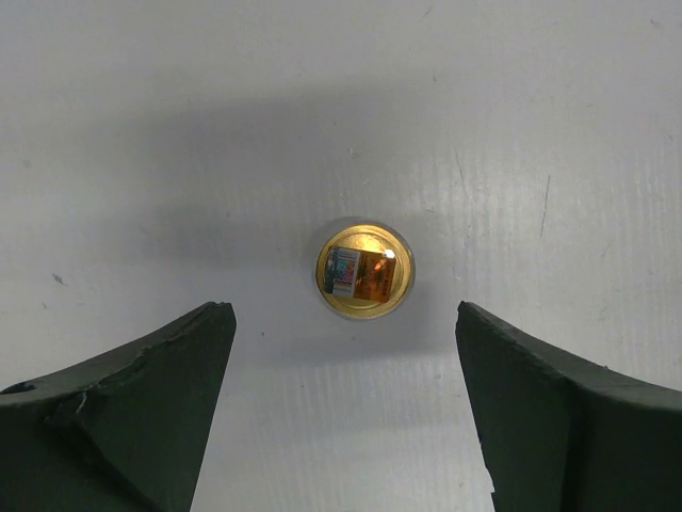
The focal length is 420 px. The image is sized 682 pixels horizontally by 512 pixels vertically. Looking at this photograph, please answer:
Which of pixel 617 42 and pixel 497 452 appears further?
pixel 617 42

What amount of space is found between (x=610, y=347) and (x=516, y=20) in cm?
13.6

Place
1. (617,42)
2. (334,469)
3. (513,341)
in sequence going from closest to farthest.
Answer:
(513,341)
(617,42)
(334,469)

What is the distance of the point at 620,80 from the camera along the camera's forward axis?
158 mm

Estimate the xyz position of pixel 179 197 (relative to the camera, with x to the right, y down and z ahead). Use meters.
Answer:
(-0.066, -0.025, 0.169)

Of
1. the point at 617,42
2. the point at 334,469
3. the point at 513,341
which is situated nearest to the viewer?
the point at 513,341

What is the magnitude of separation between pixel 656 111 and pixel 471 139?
0.234 ft

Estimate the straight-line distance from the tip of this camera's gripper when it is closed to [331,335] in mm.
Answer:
30

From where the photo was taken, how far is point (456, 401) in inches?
7.05

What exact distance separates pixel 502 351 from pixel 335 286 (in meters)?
0.07

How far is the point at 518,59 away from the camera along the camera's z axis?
158 millimetres

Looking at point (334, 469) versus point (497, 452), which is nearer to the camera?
point (497, 452)

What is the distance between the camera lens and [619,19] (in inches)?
6.09

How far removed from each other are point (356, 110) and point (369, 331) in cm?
8.9

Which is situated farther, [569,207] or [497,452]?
[569,207]

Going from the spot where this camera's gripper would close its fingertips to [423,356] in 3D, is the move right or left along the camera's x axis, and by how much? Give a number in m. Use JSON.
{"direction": "right", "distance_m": 0.035}

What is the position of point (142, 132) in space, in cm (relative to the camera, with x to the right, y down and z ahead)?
(-8.0, -5.1, 16.6)

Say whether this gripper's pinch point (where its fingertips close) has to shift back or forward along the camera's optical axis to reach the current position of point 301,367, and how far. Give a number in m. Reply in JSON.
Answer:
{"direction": "forward", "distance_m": 0.029}

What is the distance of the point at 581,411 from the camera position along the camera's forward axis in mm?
69

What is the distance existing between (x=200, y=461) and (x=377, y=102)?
0.14 m

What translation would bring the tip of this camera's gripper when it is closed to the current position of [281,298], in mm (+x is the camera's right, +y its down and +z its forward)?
(-25, -2, 25)

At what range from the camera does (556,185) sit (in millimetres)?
164

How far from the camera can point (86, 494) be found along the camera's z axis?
72mm

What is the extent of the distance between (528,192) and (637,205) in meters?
0.04

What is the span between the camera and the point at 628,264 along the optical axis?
0.17 metres

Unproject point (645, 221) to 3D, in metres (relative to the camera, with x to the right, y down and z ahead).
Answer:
(0.122, -0.016, 0.165)

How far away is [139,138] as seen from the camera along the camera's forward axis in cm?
16.6
